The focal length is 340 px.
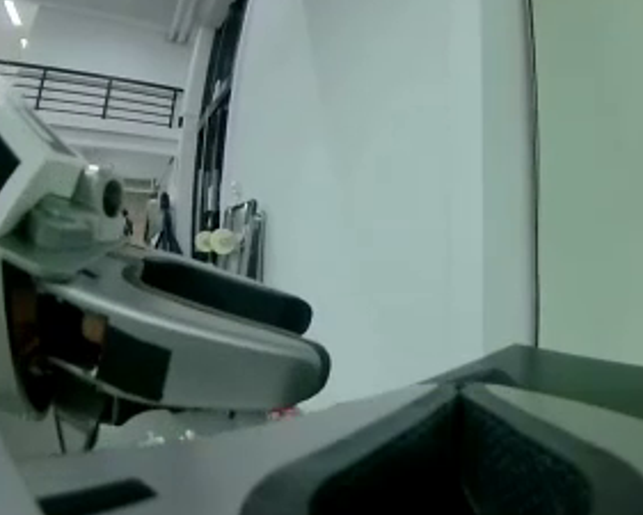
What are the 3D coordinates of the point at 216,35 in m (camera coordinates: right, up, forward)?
(-2.189, 3.950, 5.918)

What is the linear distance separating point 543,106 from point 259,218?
4.922ft

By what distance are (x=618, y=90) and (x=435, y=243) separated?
0.623 metres

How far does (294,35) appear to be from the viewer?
1.732 metres

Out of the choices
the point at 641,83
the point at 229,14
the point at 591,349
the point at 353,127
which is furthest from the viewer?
the point at 229,14

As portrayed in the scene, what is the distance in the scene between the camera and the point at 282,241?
178.9 centimetres

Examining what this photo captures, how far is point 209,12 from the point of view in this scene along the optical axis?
17.953 ft

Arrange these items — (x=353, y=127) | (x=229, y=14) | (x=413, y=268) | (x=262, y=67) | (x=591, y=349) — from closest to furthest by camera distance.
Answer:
1. (x=591, y=349)
2. (x=413, y=268)
3. (x=353, y=127)
4. (x=262, y=67)
5. (x=229, y=14)

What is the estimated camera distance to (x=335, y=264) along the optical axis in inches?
53.46

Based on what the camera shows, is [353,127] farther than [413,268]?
Yes

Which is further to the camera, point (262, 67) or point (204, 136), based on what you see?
point (204, 136)

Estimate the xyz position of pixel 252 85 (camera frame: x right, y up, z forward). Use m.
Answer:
(-0.525, 1.151, 2.309)

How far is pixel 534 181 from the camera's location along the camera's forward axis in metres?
0.764

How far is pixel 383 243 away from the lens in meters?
1.097

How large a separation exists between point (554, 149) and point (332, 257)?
892mm

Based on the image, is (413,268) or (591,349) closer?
(591,349)

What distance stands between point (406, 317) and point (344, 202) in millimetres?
496

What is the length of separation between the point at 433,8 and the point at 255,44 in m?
1.885

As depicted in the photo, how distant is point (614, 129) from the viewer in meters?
0.563

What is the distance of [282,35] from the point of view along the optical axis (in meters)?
1.883

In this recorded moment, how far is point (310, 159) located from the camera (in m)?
1.522

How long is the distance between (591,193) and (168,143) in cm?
728.5

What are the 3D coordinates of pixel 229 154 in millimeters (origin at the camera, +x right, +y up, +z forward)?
(-725, 767, 2700)
